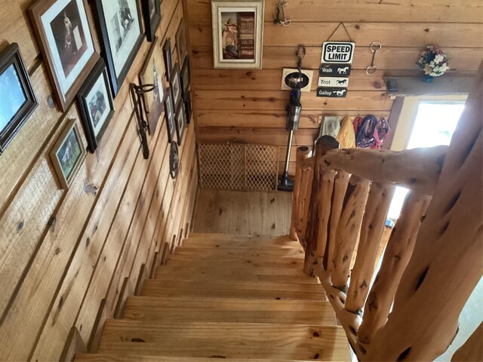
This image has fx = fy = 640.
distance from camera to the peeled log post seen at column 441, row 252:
2.10 metres
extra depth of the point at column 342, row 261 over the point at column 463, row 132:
1.00 metres
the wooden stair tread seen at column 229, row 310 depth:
3.14 metres
